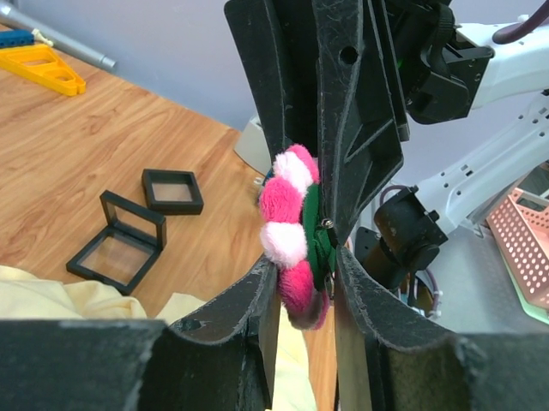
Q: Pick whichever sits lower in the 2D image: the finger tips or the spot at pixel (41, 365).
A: The spot at pixel (41, 365).
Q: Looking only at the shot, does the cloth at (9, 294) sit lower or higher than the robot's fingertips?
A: Lower.
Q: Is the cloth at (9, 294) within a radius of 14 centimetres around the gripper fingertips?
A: Nope.
